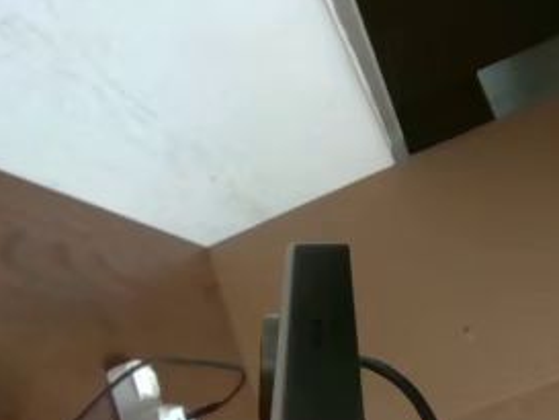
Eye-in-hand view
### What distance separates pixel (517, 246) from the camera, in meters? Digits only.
0.987

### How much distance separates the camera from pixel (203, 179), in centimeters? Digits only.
87.8

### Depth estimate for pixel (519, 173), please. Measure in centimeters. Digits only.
100.8

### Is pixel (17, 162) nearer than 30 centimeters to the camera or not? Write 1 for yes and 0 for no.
0

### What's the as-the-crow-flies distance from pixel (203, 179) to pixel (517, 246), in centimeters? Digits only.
48.0

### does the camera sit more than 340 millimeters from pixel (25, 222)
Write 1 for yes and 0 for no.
1

